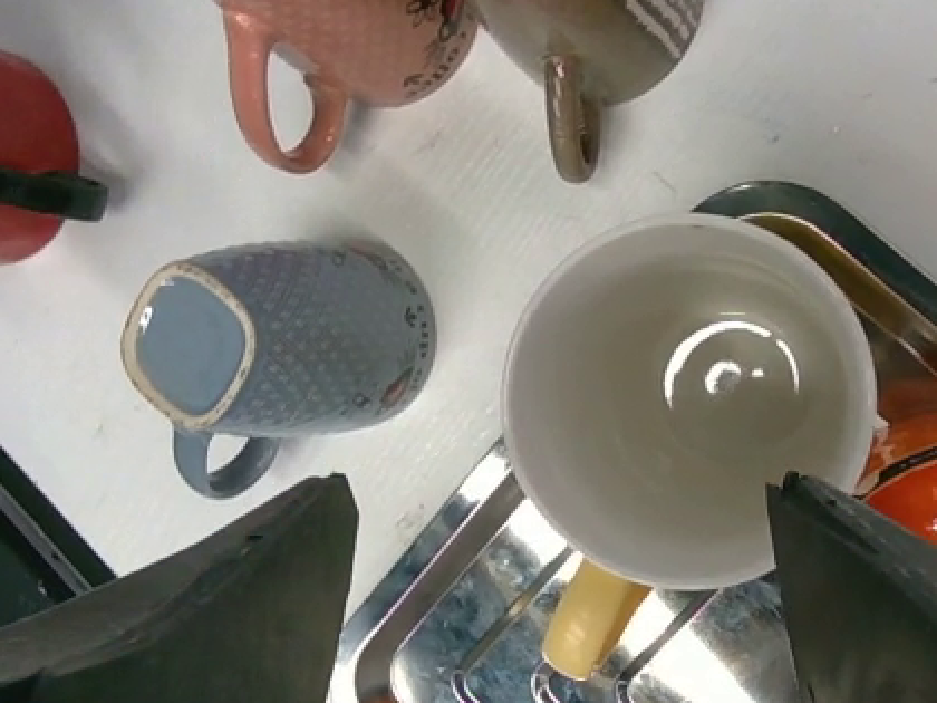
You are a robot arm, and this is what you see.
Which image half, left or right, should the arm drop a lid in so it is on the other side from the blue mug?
right
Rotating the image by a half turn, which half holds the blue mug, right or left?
right
